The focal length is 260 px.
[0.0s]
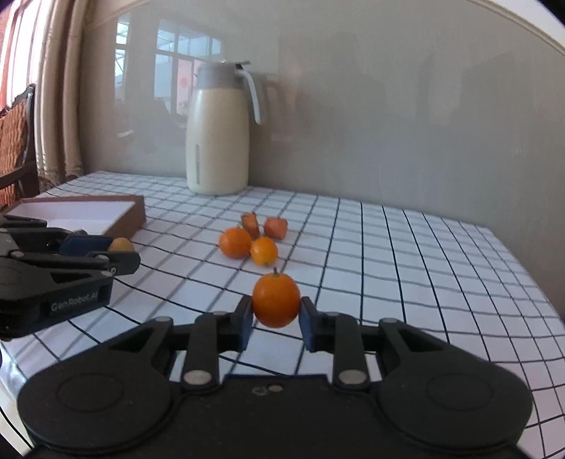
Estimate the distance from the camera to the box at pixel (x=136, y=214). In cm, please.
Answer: 36.1 centimeters
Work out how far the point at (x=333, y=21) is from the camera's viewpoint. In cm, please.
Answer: 40.2 centimeters
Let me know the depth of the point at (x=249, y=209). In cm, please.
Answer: 46.9 centimeters
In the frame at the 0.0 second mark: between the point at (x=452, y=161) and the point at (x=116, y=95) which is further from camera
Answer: The point at (x=116, y=95)
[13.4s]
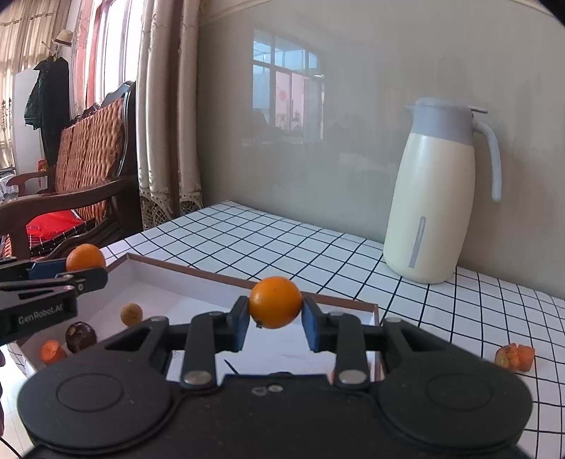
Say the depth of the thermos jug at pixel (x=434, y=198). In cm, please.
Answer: 31.3 centimeters
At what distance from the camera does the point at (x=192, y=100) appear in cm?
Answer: 60.2 centimeters
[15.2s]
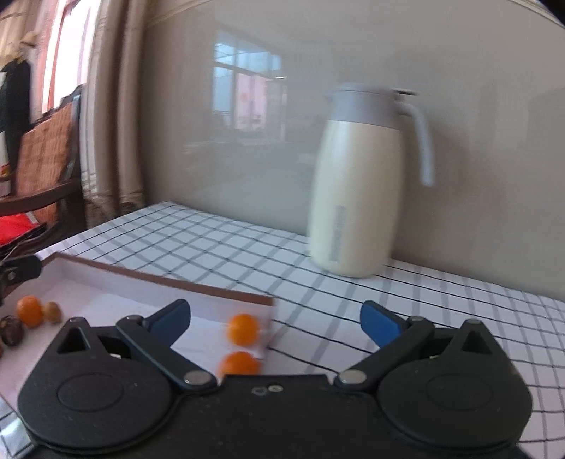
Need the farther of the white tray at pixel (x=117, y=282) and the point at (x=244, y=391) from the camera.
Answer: The white tray at pixel (x=117, y=282)
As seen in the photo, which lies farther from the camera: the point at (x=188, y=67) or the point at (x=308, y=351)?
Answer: The point at (x=188, y=67)
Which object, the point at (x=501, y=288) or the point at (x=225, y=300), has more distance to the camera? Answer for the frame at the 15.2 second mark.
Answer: The point at (x=501, y=288)
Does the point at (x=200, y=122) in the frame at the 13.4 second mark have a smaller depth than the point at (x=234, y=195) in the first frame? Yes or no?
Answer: No
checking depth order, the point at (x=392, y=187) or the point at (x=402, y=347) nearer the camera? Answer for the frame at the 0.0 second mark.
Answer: The point at (x=402, y=347)
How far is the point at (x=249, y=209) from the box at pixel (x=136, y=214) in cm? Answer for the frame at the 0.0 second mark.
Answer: 19.9 centimeters
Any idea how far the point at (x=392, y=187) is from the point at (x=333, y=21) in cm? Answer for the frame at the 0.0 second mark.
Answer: 39.3 centimeters
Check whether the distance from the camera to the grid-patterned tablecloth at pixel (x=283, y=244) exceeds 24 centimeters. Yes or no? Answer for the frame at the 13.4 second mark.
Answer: Yes
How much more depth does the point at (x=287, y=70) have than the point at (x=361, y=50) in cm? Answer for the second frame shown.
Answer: 10.3 centimeters
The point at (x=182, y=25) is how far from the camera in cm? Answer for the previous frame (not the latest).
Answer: 48.7 centimeters
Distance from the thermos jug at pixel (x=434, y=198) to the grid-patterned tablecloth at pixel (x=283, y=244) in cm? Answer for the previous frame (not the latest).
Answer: 27.5 centimeters
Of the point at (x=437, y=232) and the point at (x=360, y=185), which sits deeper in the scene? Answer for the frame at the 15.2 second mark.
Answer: The point at (x=437, y=232)
